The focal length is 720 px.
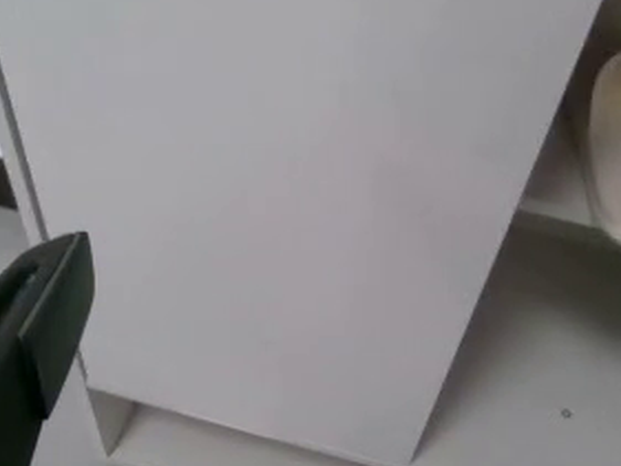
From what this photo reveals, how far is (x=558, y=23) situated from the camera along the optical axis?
275 mm

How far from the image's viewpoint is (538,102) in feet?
0.980

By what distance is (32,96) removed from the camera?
35.8 cm

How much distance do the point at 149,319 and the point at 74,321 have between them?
1.158 ft

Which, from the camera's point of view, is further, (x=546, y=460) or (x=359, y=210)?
(x=546, y=460)

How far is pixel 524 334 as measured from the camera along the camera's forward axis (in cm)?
59.6

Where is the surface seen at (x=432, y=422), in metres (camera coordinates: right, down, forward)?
(0.093, 0.146, 0.541)

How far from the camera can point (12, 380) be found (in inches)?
3.90

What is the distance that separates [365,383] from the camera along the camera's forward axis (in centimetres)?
45.8

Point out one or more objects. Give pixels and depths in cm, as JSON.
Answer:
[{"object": "bottom shelf", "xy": [584, 427], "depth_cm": 54.4}]

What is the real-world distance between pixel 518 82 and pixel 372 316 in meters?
0.167

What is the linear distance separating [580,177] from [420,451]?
236 mm

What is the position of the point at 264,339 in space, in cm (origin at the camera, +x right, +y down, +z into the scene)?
(-2.9, 6.7, 45.0)

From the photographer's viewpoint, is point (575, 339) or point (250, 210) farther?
point (575, 339)

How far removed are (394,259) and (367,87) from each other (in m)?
0.101

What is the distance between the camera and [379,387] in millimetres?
459

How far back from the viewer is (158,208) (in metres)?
0.392

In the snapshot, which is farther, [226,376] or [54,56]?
[226,376]
